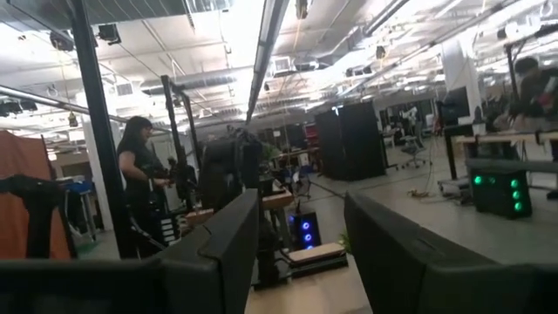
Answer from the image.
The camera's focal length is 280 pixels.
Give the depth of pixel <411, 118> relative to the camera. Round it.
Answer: 5.2 meters.
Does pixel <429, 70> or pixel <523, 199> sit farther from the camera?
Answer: Pixel <429, 70>.
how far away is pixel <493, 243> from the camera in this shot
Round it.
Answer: 2.4 meters.
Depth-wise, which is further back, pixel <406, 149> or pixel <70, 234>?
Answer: Pixel <406, 149>.
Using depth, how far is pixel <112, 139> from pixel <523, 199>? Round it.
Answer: 3.7 meters.
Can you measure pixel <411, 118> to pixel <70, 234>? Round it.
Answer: 5.5 meters.
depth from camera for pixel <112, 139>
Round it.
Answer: 0.8 meters.
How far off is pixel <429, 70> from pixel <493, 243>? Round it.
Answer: 3.5 meters.
